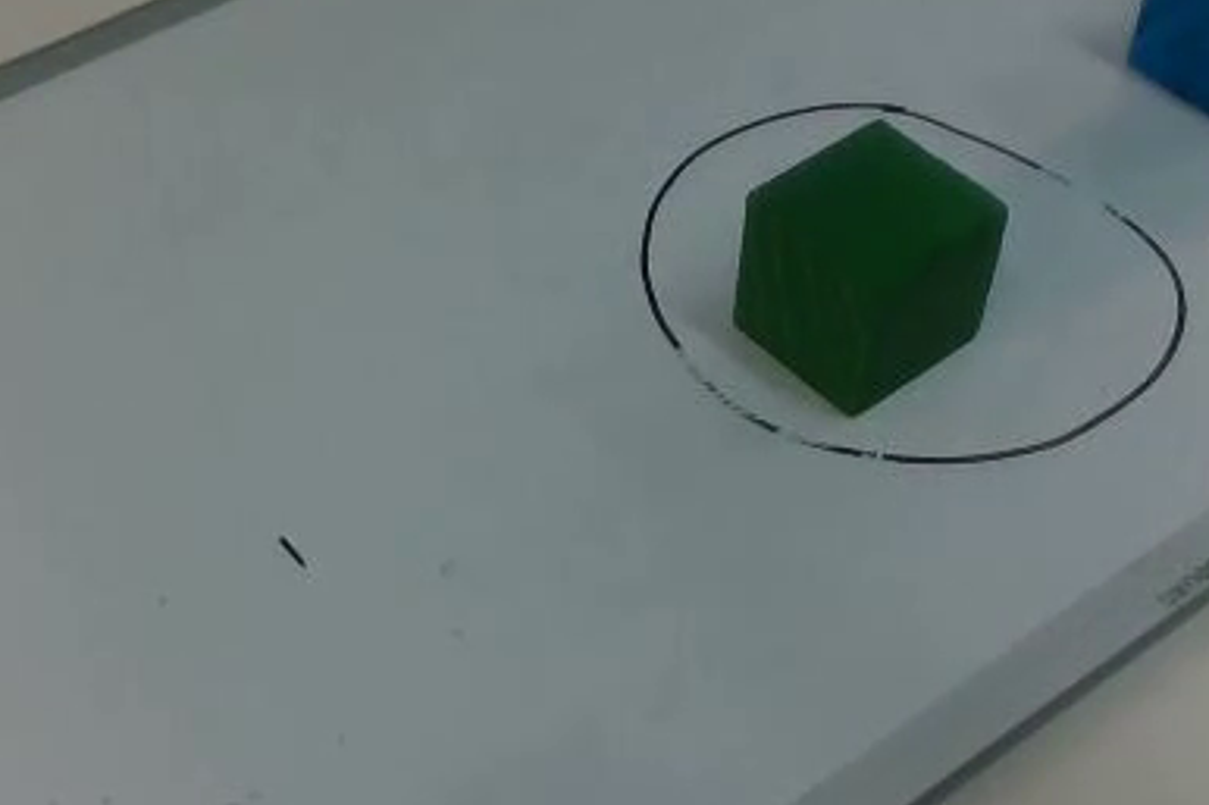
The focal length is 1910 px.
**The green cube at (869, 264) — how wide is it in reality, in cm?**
7.3

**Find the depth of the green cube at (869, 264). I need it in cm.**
49.9

